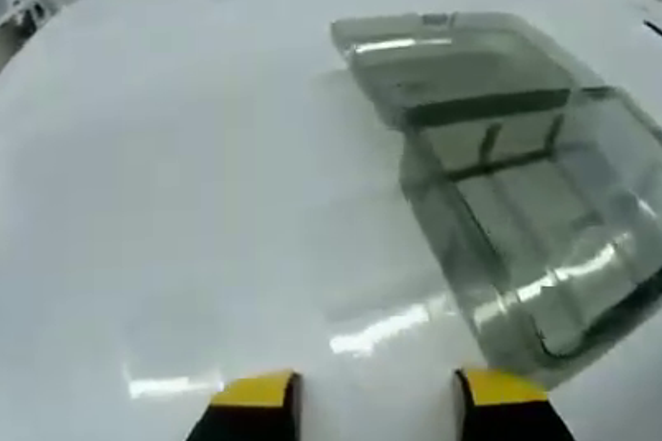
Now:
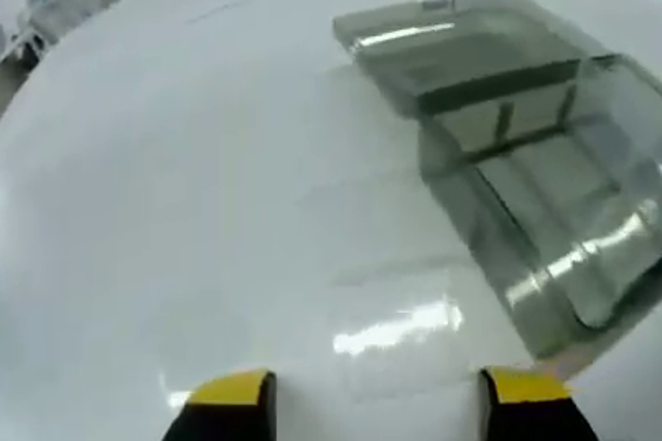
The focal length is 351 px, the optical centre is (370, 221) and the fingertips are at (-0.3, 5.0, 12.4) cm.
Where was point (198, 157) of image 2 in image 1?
[184, 146]
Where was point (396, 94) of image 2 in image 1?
[385, 105]
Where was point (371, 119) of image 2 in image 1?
[359, 127]
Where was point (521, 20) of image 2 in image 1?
[518, 43]
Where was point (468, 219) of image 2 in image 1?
[442, 236]
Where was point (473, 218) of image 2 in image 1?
[447, 235]
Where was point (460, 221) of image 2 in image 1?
[434, 237]
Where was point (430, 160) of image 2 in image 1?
[411, 174]
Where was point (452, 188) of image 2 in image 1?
[429, 203]
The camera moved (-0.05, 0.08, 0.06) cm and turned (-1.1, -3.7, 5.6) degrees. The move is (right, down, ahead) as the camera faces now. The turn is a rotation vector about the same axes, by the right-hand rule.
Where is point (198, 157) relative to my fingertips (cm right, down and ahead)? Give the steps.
Match in image 1: (184, 146)
Lens distortion: too large to triangulate
Depth ≈ 20.6 cm
Right of the camera ≈ -11.2 cm
Down from the camera ≈ -4.2 cm
From the fingertips = (right, down, depth) − fingertips = (-11.2, -4.2, 20.6) − (-0.3, 5.0, 12.4) = (-10.9, -9.2, 8.2) cm
Between the fingers? no
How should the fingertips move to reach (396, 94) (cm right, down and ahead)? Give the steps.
Match in image 1: (385, 105)
Lens distortion: small
Corrected for the turn = (385, 105) rotated by (1.1, 3.7, -5.6) degrees = (396, 95)
Parallax in y = 95 − 94 = 1 px, too small to triangulate
Depth ≈ 16.1 cm
Right of the camera ≈ 1.2 cm
Down from the camera ≈ -6.1 cm
From the fingertips = (right, down, depth) − fingertips = (1.2, -6.1, 16.1) − (-0.3, 5.0, 12.4) = (1.5, -11.1, 3.7) cm
Between the fingers? no
